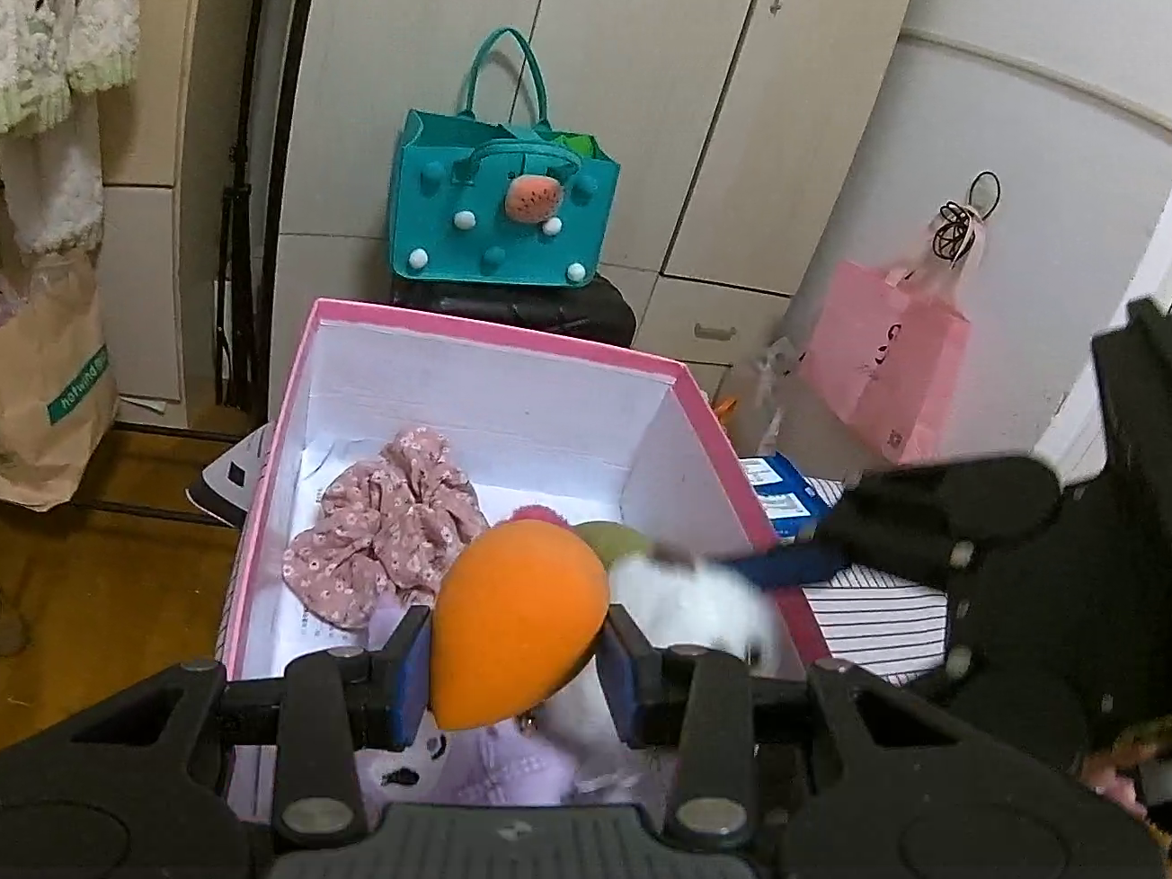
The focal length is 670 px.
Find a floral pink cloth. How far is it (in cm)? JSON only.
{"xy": [386, 531], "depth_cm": 29.7}
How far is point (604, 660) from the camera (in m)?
0.136
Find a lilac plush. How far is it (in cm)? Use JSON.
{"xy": [494, 769], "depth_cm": 21.1}
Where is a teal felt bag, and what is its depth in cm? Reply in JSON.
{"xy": [503, 208], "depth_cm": 82.0}
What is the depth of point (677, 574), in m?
0.201
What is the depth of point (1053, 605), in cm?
12.4
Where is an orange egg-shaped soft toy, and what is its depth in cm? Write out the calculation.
Pixel: (517, 621)
Edges: (520, 519), (520, 715)
Size in the image = 715 - 519 = 196 px
Real size ≈ 4.2 cm
Distance from the camera = focal length · real size / size in the image = 670 · 4.2 / 196 = 14.4 cm
